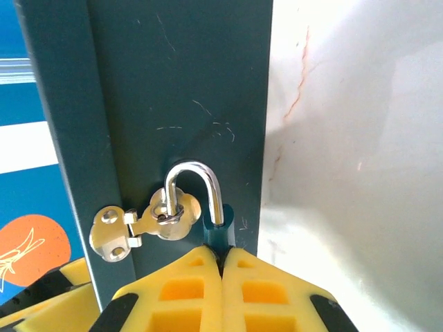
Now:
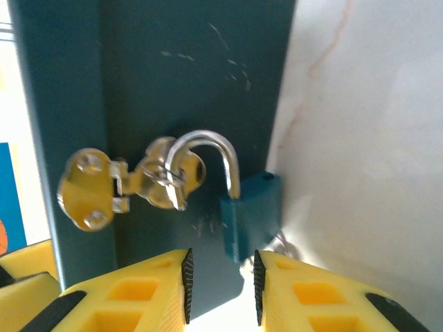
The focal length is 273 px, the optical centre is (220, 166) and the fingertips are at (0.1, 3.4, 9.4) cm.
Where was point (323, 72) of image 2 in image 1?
[293, 120]
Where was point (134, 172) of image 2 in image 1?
[142, 218]
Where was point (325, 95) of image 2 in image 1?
[297, 140]
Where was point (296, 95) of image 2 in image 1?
[276, 137]
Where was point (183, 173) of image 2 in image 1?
[183, 209]
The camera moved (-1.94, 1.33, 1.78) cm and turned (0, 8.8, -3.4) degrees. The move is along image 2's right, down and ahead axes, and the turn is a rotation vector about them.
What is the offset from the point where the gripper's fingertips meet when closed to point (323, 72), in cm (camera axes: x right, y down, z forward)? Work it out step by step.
Same point in image 1: (293, 120)
Lens distortion: small
With the camera's turn undone = (293, 120) rotated by (0, -8.8, 3.4) degrees = (252, 124)
Shift in x = 252 - 323 = -71 px
Pixels from centre = 252 - 220 = 32 px
Depth = (focal length * move right - pixels from centre * move ahead) / shift = (273 * (-1.94) - 32 * 1.78) / (-71) = (-529.62 - 56.96) / (-71) = -586.58 / (-71) = 8.3 cm
Right of the camera = (x - centre x) * depth / focal length = (323 - 220) * 8.3 / 273 = 3.1 cm
Down from the camera = (y - centre y) * depth / focal length = (72 - 166) * 8.3 / 273 = -2.9 cm
Offset = (right, down, depth) - fingertips = (3.1, -2.9, 8.3) - (0.1, 3.4, 9.4) = (3.0, -6.3, -1.1) cm
Would closing now pinch that exact spot? no
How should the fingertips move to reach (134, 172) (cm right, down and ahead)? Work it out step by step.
Same point in image 1: (142, 218)
Lens distortion: small
With the camera's turn undone = (142, 218) rotated by (0, -8.8, 3.4) degrees = (91, 215)
Shift in x = 91 - 134 = -43 px
Pixels from centre = 91 - 220 = -129 px
Depth = (focal length * move right - pixels from centre * move ahead) / shift = (273 * (-1.94) - (-129) * 1.78) / (-43) = (-529.62 - (-229.62)) / (-43) = -300 / (-43) = 7.0 cm
Right of the camera = (x - centre x) * depth / focal length = (134 - 220) * 7.0 / 273 = -2.2 cm
Down from the camera = (y - centre y) * depth / focal length = (172 - 166) * 7.0 / 273 = 0.2 cm
Offset = (right, down, depth) - fingertips = (-2.2, 0.2, 7.0) - (0.1, 3.4, 9.4) = (-2.3, -3.2, -2.4) cm
Would closing now pinch that exact spot? no
